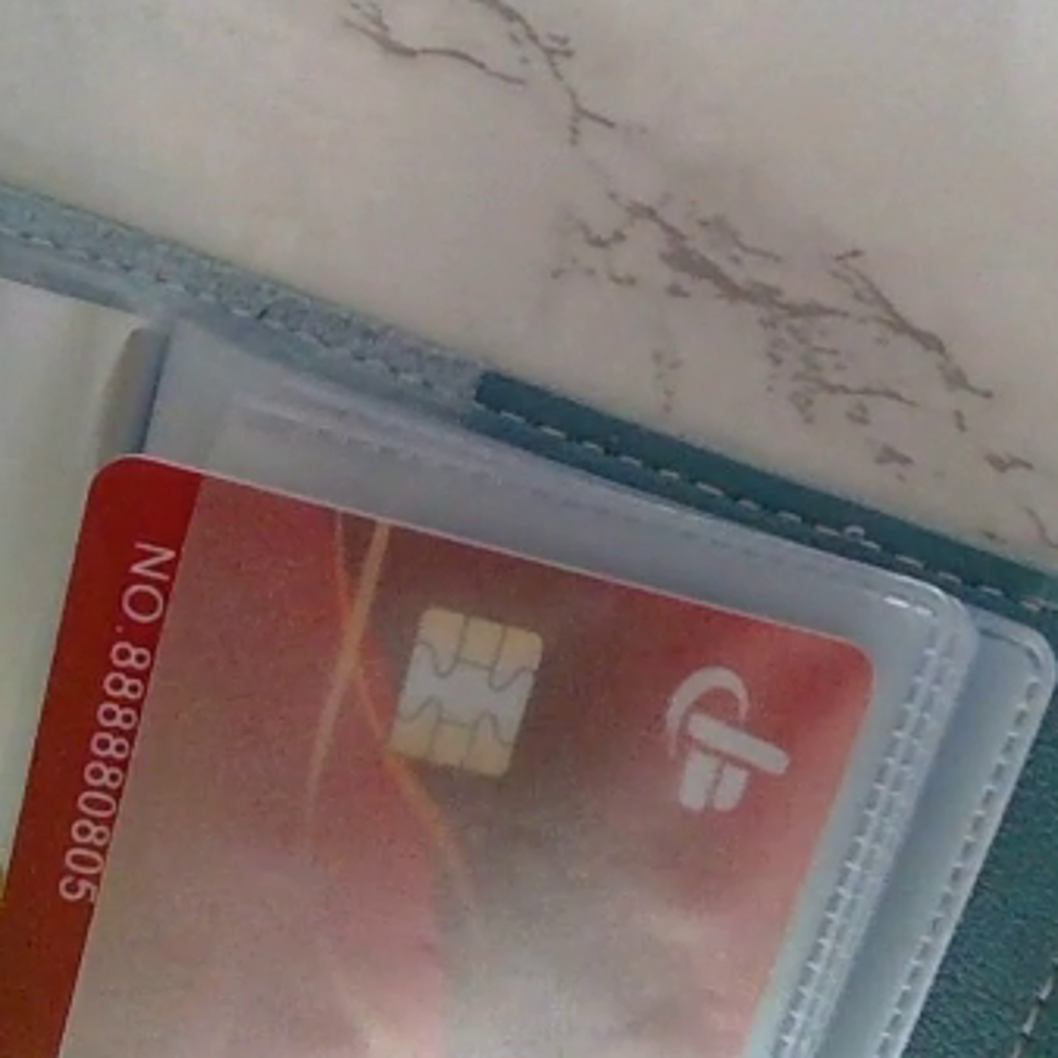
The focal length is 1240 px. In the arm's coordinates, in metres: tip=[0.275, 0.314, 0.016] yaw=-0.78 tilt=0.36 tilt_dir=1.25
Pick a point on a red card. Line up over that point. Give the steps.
Red card: pixel (446, 806)
Where the gripper would land: (608, 883)
Gap right in the picture: about -0.010 m
Gap up in the picture: about 0.010 m
Picture right, in the arm's axes = (cos(yaw), sin(yaw)) = (cos(-0.78), sin(-0.78)) = (0.711, -0.703)
Picture up, in the arm's axes = (-sin(yaw), cos(yaw)) = (0.703, 0.711)
Move = gap right * picture right + gap up * picture up = -0.010 * (0.711, -0.703) + 0.010 * (0.703, 0.711) = (0.000, 0.014) m
Goal = tip + move = (0.275, 0.314) + (0.000, 0.014) = (0.275, 0.328) m
Length of the move = sqrt(0.000^2 + 0.014^2) = 0.014 m
Lined up before the move (within 0.02 m)? 0.014 < 0.02, so yes
